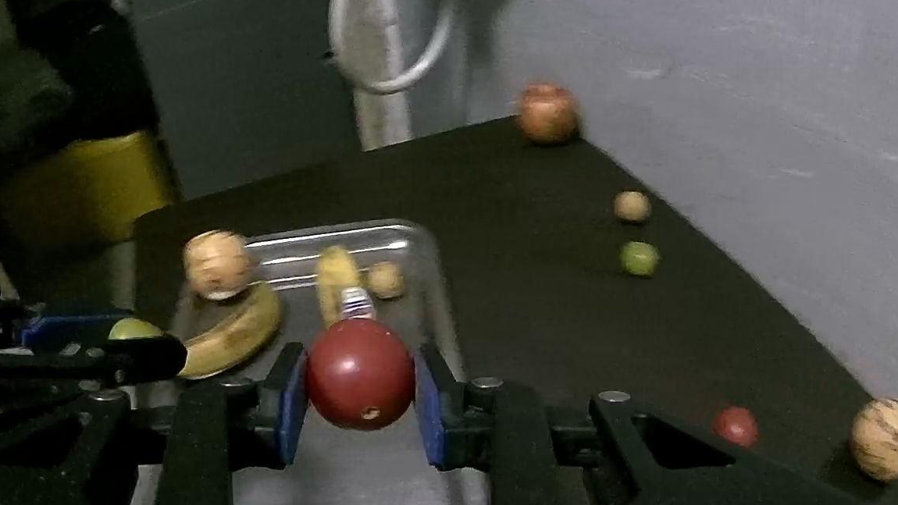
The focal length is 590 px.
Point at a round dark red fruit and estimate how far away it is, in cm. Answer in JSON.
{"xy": [360, 372], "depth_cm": 13.2}
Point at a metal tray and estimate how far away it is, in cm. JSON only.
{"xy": [343, 471], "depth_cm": 32.7}
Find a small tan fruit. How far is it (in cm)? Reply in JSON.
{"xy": [386, 281], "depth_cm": 42.5}
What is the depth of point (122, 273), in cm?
170.0
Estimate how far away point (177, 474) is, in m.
0.068
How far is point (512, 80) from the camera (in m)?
0.720
